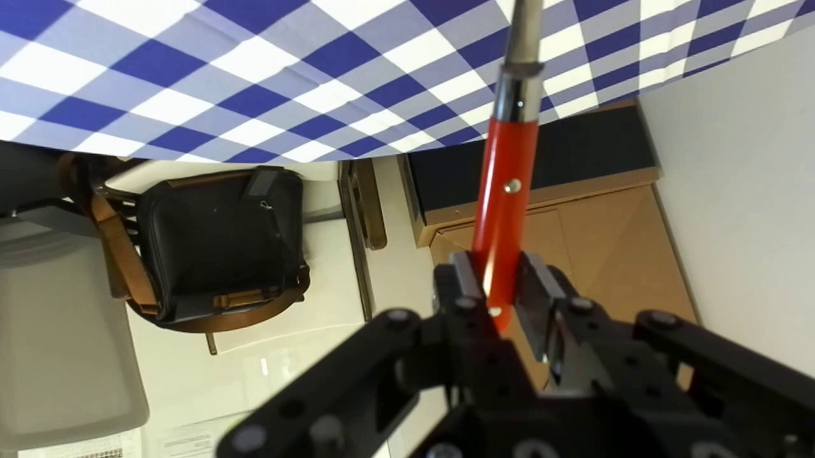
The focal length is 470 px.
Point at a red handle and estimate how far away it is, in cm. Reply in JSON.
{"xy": [510, 135], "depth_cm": 13.0}
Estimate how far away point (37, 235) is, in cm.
121.1
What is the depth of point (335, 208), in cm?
136.7
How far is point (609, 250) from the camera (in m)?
1.05
